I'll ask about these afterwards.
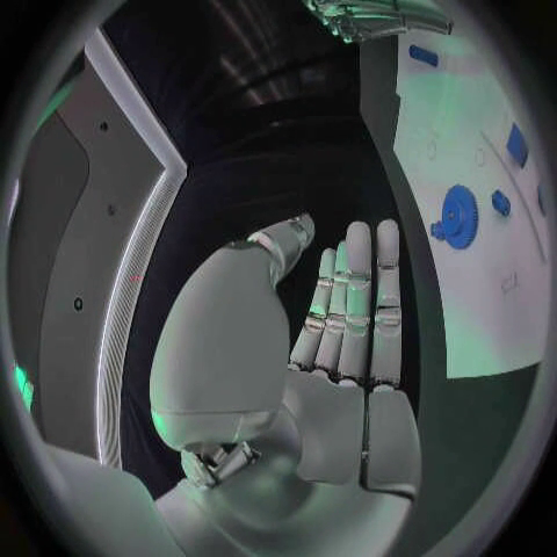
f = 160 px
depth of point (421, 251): 229 mm.
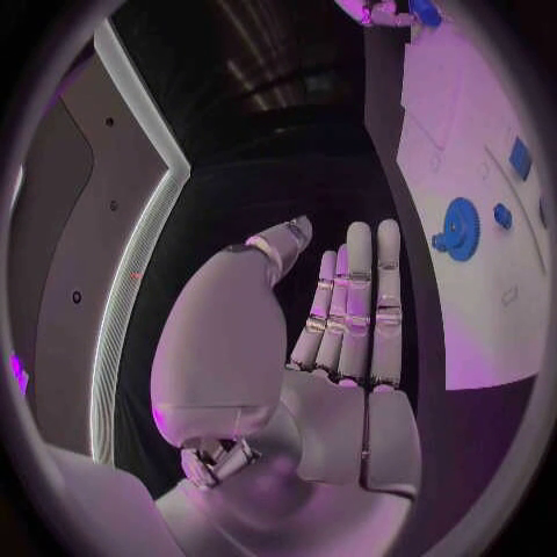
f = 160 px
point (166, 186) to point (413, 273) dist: 1700 mm.
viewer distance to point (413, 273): 268 mm.
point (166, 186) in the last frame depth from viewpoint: 1114 mm.
